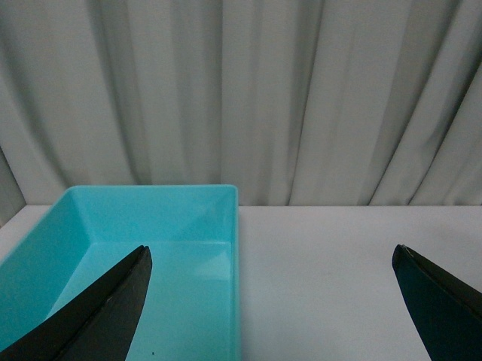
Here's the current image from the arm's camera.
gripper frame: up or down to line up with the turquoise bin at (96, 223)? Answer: Move the gripper down.
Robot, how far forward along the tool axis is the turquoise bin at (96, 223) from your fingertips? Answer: Something like 11.3 inches.
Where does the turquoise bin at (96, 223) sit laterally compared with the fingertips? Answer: That's 9.0 inches to the left.
